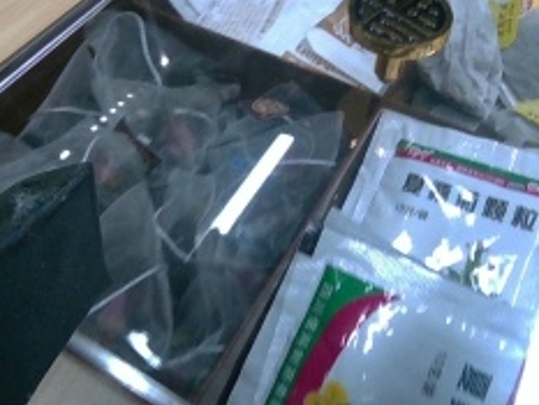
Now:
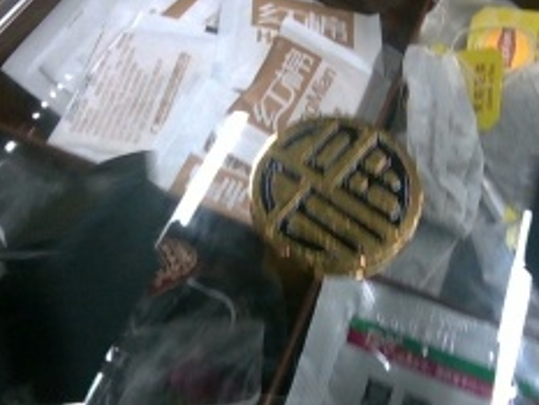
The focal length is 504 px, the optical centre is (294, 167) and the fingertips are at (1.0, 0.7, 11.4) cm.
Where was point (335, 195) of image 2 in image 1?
[398, 16]
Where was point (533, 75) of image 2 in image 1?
out of view
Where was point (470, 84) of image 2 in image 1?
[496, 16]
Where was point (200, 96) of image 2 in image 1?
[294, 18]
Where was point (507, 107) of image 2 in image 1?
[522, 31]
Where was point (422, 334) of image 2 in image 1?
[448, 148]
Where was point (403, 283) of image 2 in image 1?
[437, 121]
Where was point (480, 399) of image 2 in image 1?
[486, 182]
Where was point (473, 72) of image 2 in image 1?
[498, 9]
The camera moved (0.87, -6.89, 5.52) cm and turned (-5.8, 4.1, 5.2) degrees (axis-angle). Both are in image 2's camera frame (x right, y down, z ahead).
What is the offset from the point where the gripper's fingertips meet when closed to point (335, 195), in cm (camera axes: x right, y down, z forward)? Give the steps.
In image 1: (398, 16)
Lens distortion: small
Corrected for the turn = (398, 16) rotated by (5.8, -4.1, -5.2) degrees = (347, -47)
Shift in y = -47 - 195 = -242 px
Pixels from centre = -47 - 167 = -214 px
Depth = (focal length * move down - pixels from centre * move ahead) / shift = (504 * (-6.89) - (-214) * 5.52) / (-242) = (-3472.56 - (-1181.28)) / (-242) = -2291.28 / (-242) = 9.5 cm
Right of the camera = (x - centre x) * depth / focal length = (335 - 294) * 9.5 / 504 = 0.8 cm
Down from the camera = (y - centre y) * depth / focal length = (195 - 167) * 9.5 / 504 = 0.5 cm
From the fingertips = (right, down, depth) - fingertips = (0.8, 0.5, 9.5) - (1.0, 0.7, 11.4) = (-0.2, -0.2, -1.9) cm
Is that point where the fingertips would close? yes
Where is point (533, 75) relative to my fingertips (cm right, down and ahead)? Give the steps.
In image 1: out of view, so can't triangulate
Depth by eye ~ 15.8 cm
Right of the camera = (x - centre x) * depth / focal length = (533 - 294) * 15.8 / 504 = 7.5 cm
Down from the camera = (y - centre y) * depth / focal length = (75 - 167) * 15.8 / 504 = -2.9 cm
From the fingertips = (right, down, depth) - fingertips = (7.5, -2.9, 15.8) - (1.0, 0.7, 11.4) = (6.5, -3.6, 4.4) cm
Is that point where the fingertips would close? no
